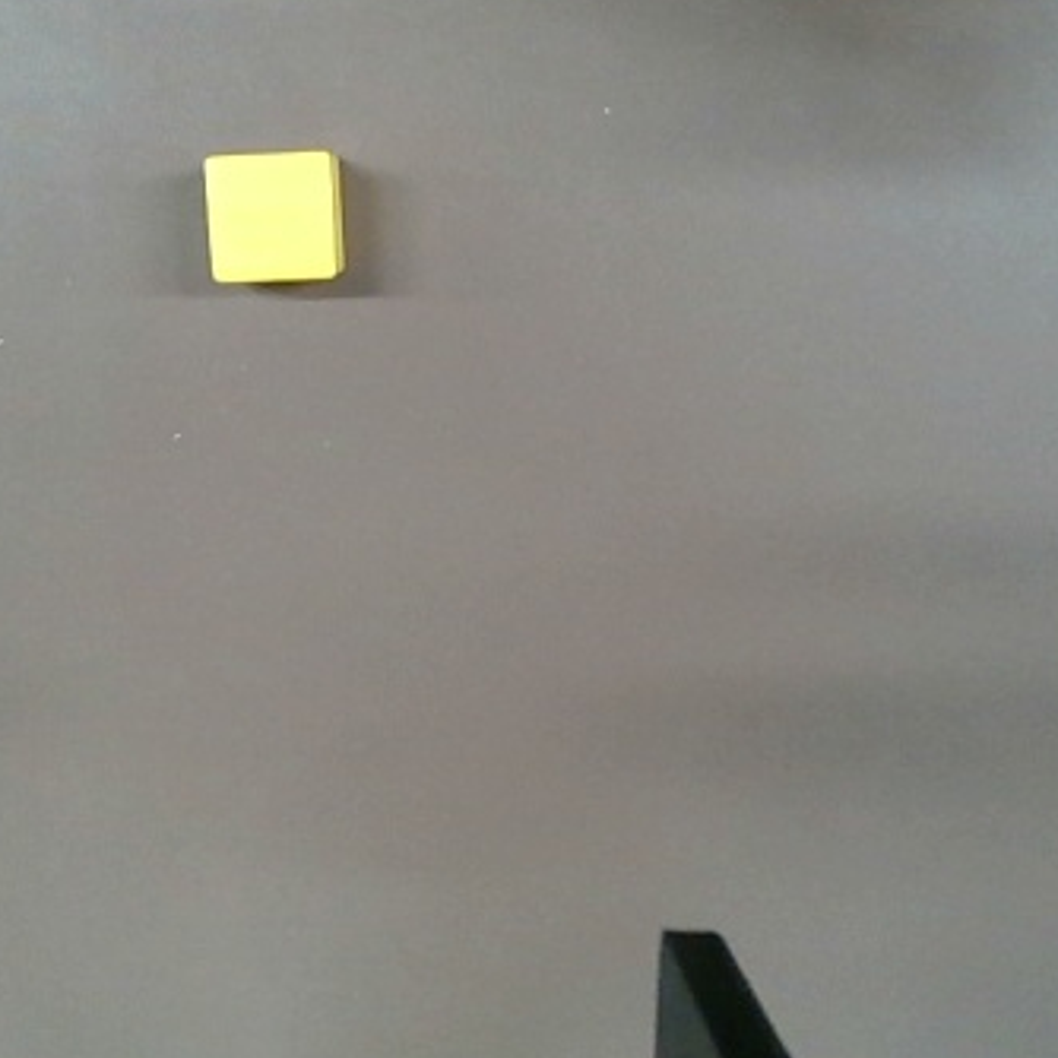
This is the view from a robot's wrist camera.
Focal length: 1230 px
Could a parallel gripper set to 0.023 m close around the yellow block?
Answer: no
